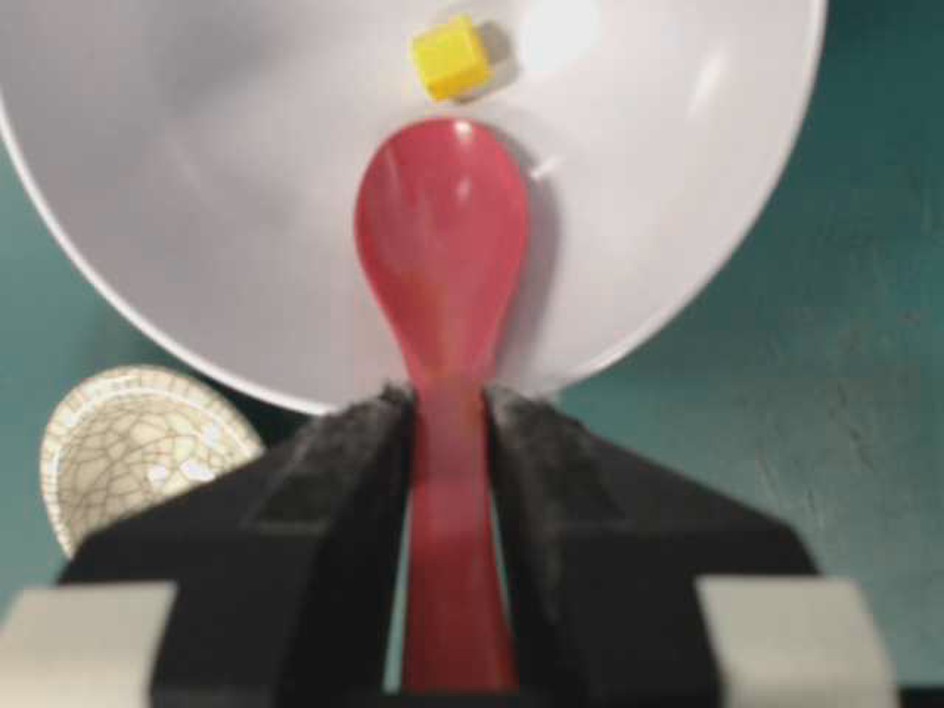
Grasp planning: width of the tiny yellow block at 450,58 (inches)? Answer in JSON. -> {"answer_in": 0.5}
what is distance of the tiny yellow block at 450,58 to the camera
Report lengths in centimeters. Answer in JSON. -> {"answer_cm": 19.7}
